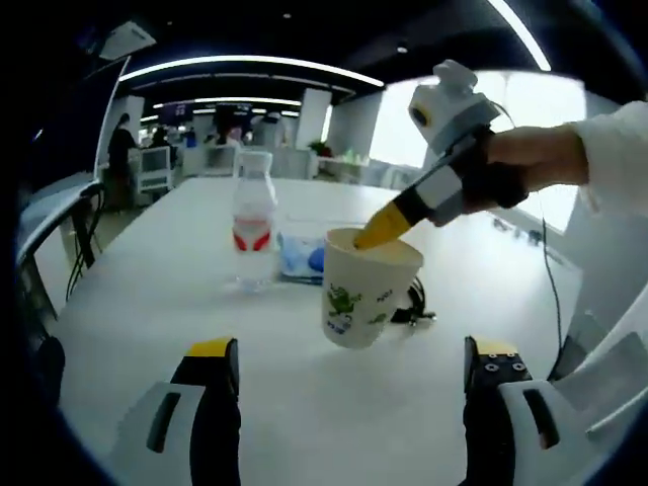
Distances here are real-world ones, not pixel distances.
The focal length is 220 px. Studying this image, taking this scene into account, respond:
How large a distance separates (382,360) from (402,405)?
58mm

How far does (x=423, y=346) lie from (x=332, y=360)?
11.6 cm

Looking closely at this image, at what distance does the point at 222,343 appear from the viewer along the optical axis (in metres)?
0.090

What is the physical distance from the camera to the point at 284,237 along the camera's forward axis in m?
0.360

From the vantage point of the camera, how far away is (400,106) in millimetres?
3437

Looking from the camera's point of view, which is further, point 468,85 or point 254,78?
point 254,78

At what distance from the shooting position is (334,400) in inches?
6.28

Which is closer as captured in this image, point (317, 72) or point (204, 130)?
point (317, 72)

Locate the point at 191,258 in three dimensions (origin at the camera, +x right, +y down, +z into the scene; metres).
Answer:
(-0.260, 0.016, 0.296)

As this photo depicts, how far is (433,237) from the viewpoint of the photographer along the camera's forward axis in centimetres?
62.3

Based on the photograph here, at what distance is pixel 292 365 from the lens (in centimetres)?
18.6

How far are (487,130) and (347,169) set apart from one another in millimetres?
3689

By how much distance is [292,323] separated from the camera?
236 mm

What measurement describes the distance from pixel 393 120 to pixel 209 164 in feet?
11.335

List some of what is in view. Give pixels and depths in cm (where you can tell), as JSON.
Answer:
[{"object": "bottle", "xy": [253, 228], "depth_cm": 22.3}, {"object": "worktop", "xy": [152, 294]}, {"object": "cup", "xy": [367, 287], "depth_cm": 13.6}]

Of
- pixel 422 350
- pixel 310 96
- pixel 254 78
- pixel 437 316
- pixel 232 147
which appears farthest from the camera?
pixel 310 96

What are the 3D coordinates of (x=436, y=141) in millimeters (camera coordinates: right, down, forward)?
(87, -104, 174)

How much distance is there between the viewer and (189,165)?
3.703 metres
